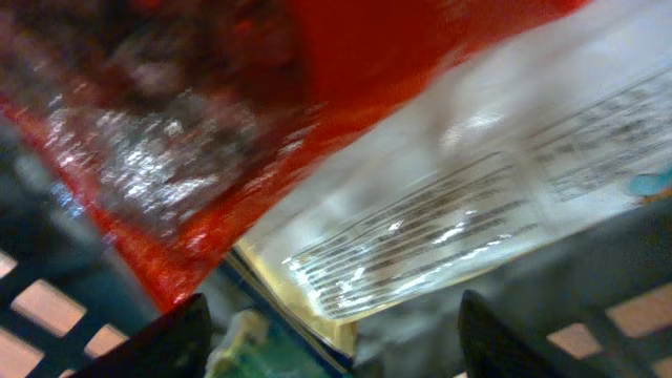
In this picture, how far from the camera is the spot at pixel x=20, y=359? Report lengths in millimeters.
Maybe 138 mm.
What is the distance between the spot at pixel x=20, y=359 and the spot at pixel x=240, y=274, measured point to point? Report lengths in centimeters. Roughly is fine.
I get 9 cm.
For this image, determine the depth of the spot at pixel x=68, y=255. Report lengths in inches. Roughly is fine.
Around 6 in.
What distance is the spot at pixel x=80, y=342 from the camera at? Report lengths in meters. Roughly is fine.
That's 0.15 m.
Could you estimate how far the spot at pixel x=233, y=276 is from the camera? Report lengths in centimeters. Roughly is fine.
About 17 cm from the camera.
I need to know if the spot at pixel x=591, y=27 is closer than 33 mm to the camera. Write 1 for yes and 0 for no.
0
